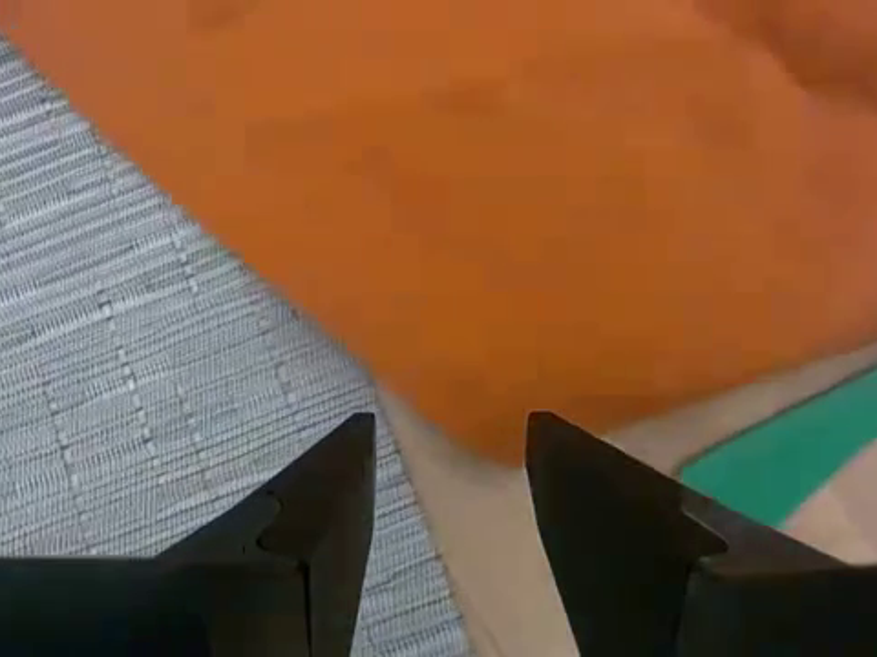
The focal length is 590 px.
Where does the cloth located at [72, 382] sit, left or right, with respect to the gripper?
left
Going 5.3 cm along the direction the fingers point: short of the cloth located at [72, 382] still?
no
